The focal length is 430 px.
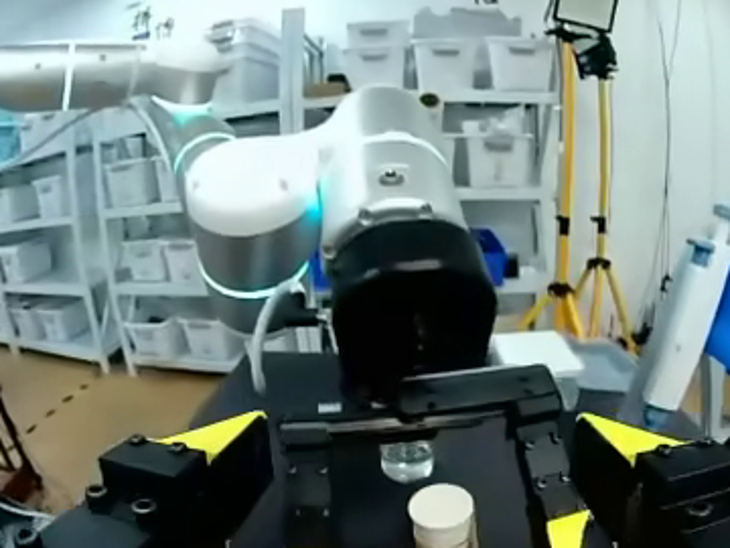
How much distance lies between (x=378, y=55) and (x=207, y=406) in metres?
1.644

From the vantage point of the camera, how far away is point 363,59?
1.742m

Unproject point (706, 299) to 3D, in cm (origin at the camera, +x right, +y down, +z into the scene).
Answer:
(21.7, 1.7, 21.0)

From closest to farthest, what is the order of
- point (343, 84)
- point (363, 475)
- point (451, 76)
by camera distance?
1. point (363, 475)
2. point (451, 76)
3. point (343, 84)

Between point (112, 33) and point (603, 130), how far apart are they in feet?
10.345

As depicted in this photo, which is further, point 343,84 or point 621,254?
point 621,254

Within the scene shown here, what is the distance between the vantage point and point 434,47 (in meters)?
1.635

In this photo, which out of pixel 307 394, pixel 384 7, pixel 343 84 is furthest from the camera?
pixel 384 7

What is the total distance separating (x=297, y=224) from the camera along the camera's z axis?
1.015ft

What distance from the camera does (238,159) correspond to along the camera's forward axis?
296 millimetres

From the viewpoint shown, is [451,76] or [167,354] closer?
[451,76]

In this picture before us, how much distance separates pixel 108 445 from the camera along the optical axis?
1.603 meters

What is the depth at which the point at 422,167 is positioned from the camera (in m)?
0.268

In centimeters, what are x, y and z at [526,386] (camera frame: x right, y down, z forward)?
(7.3, 5.2, 18.2)

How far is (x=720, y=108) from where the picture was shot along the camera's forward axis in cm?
184.1

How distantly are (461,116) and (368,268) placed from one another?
203.0 cm

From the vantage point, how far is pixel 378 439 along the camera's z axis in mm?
199

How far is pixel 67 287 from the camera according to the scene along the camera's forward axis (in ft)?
7.423

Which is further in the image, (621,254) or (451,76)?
(621,254)

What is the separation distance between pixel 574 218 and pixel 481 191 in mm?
777

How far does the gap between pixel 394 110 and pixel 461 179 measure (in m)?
1.531

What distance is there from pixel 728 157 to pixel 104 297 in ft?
13.664

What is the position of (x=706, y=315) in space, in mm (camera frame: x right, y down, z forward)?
(219, 28, 211)
